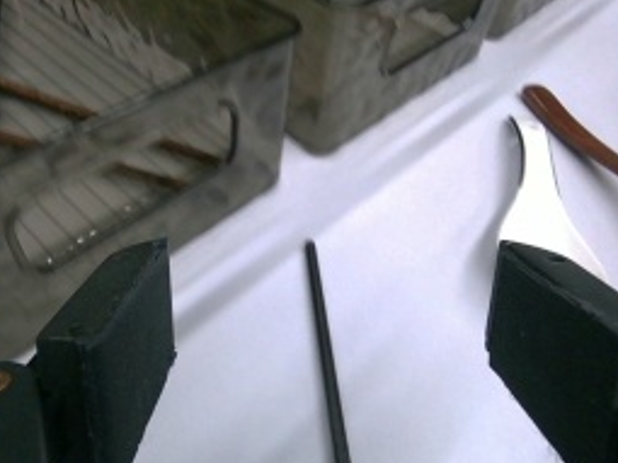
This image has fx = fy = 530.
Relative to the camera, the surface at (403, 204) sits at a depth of 24 centimeters.
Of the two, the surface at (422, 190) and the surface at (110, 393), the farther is the surface at (422, 190).
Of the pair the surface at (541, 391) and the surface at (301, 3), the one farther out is the surface at (301, 3).
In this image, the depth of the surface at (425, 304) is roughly 21 centimeters.
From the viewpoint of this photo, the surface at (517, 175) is 26 centimeters away.
